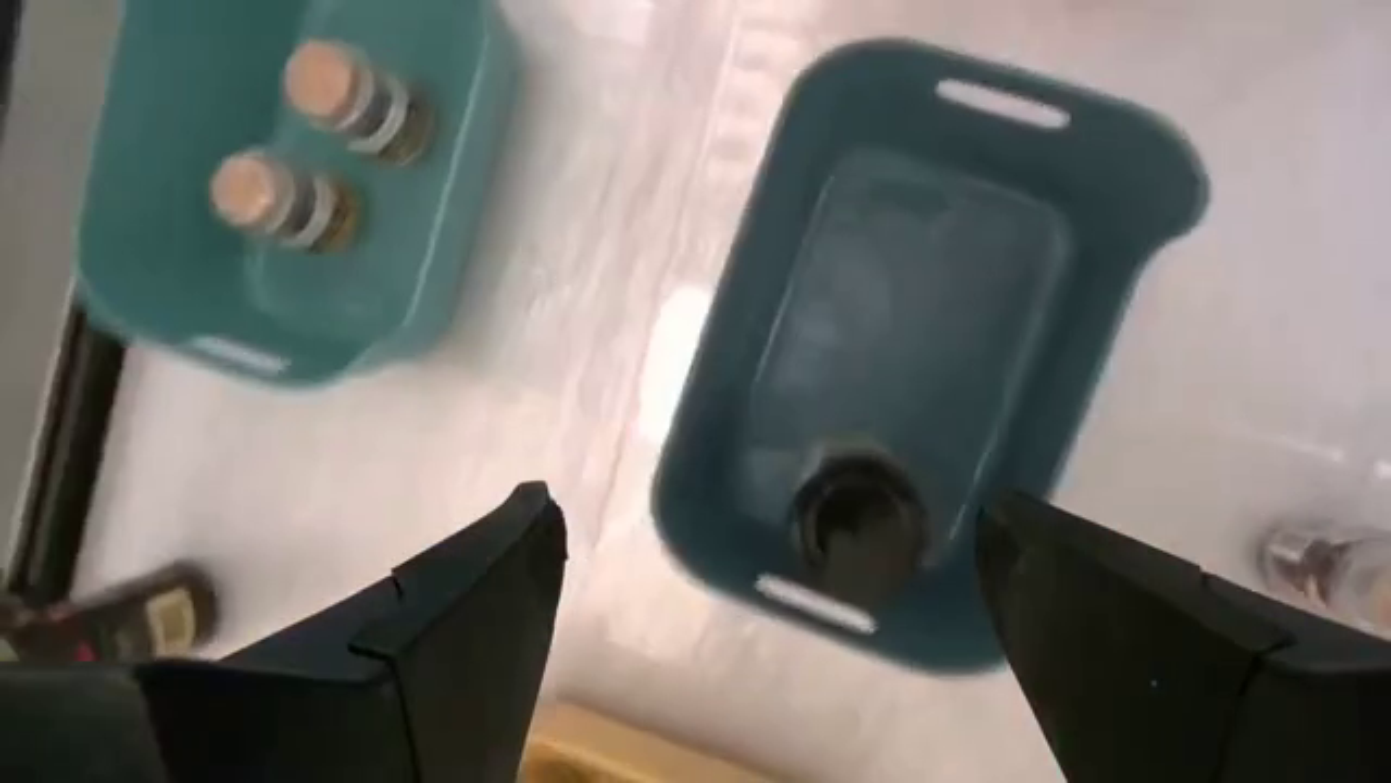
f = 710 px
With respect to the picture, does the dark-lidded jar at (859, 516) head down or up to reach the dark-blue bin at (959, 327)?
A. down
B. up

B

The dark-lidded jar at (859, 516) wider than 6 centimeters?
A. No
B. Yes

A

